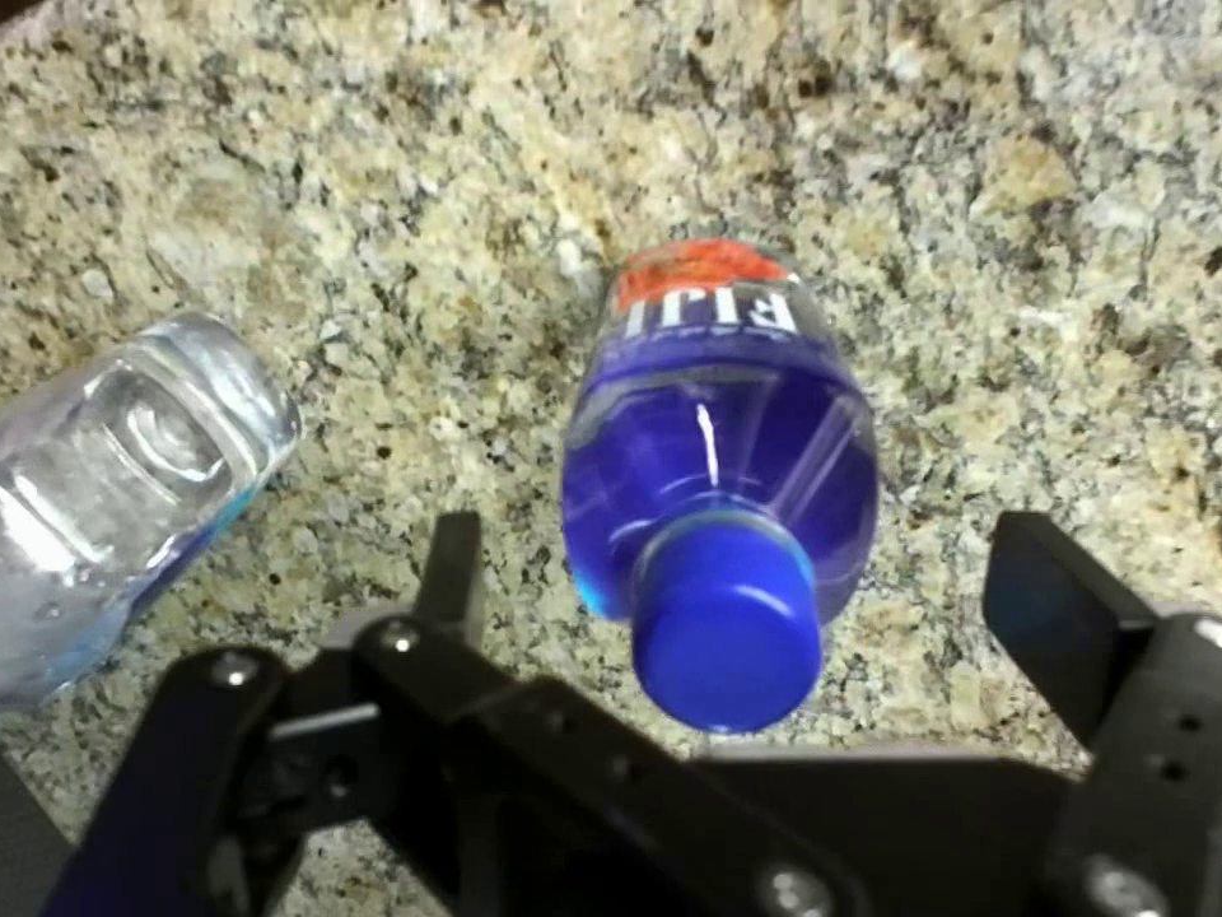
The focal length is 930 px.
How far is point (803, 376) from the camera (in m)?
0.178
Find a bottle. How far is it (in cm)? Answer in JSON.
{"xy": [726, 465], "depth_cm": 16.8}
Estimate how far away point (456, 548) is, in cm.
14.3
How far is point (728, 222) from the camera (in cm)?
29.3
